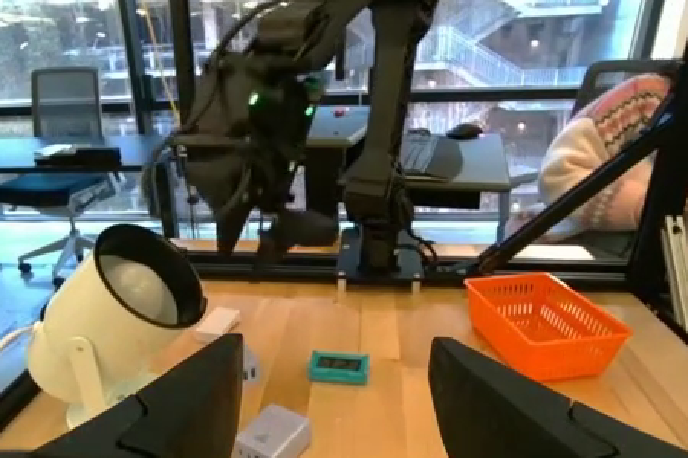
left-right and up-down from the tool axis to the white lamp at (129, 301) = Left: 15 cm, down: 11 cm
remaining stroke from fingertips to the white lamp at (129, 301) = 29 cm
